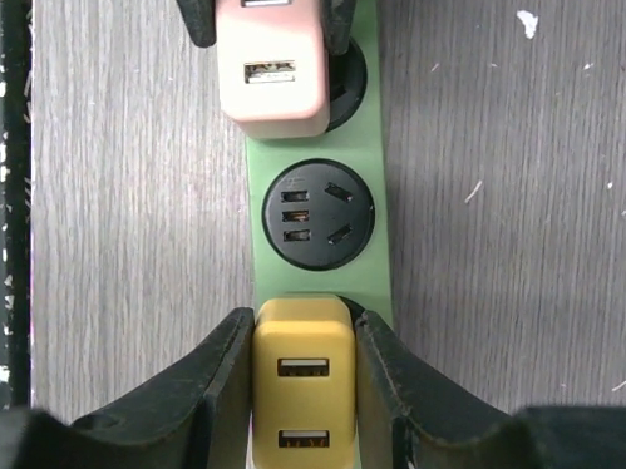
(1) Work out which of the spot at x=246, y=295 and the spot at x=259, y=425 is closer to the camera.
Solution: spot at x=259, y=425
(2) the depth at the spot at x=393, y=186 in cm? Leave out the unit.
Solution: 20.9
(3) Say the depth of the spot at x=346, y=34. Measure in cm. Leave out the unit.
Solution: 13.7
